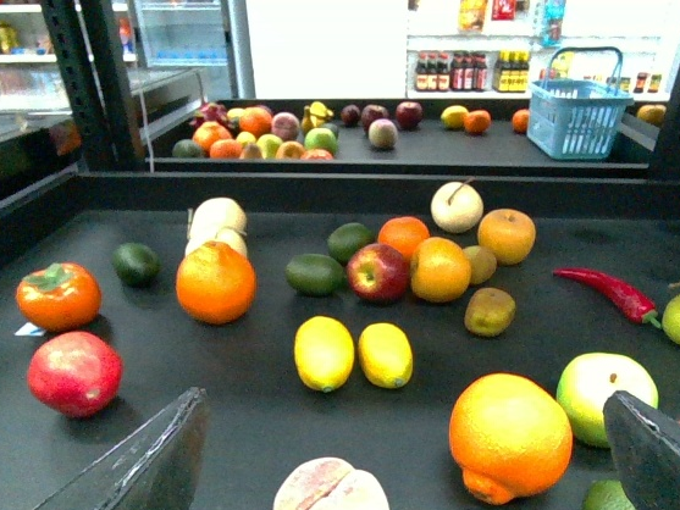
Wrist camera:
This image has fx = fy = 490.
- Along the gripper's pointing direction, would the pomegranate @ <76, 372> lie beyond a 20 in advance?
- No.
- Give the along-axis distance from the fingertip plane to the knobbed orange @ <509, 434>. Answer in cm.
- 19.1 cm or so.
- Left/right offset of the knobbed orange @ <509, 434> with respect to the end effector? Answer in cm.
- Approximately 10.3 cm right.
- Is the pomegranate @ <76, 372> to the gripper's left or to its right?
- Left, no doubt.
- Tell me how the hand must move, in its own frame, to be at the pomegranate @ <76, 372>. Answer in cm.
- Shift 27.6 cm left, 21.6 cm down and 27.9 cm forward.
